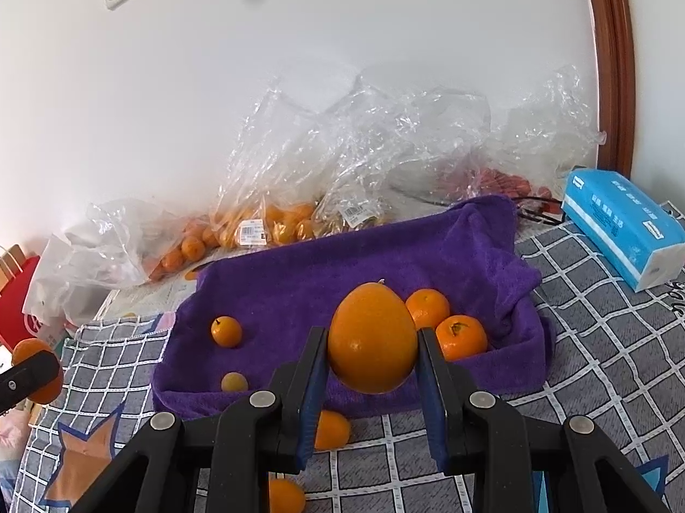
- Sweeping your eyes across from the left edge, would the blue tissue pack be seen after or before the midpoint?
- after
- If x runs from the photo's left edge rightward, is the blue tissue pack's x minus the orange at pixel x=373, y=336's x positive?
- yes
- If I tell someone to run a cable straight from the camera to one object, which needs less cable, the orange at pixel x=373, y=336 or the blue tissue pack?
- the orange
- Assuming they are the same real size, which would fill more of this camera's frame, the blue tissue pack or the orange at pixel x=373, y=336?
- the orange
